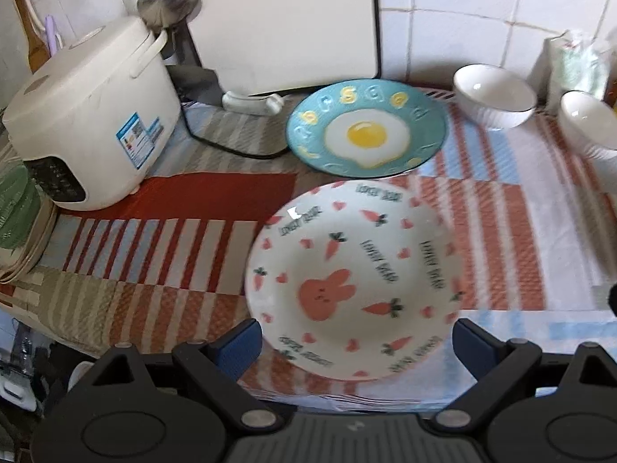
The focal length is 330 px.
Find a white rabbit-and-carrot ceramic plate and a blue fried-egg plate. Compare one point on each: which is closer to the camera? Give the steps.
White rabbit-and-carrot ceramic plate: at (350, 278), depth: about 31.4 cm
Blue fried-egg plate: at (368, 131), depth: about 41.1 cm
Comparison: 31.4 < 41.1
Closer: white rabbit-and-carrot ceramic plate
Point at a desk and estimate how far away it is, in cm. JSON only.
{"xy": [506, 327], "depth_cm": 28.6}
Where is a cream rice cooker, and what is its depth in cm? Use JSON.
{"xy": [93, 122], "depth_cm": 27.4}
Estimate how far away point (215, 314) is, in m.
0.31
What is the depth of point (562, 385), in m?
0.07
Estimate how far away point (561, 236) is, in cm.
33.0
